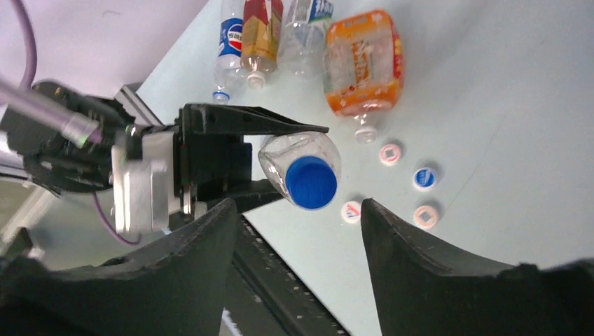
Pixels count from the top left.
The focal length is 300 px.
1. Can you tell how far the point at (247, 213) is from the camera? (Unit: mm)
It's roughly 504 mm from the lens.
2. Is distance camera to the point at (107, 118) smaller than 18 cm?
nope
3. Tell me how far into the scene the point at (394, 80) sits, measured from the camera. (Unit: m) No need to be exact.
0.41 m or so.
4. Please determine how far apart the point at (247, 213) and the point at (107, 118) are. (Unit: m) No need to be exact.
They're about 0.30 m apart.
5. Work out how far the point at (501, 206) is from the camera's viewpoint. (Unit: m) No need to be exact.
Maybe 0.37 m.
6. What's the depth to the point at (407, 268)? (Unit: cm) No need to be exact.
Close to 8 cm.
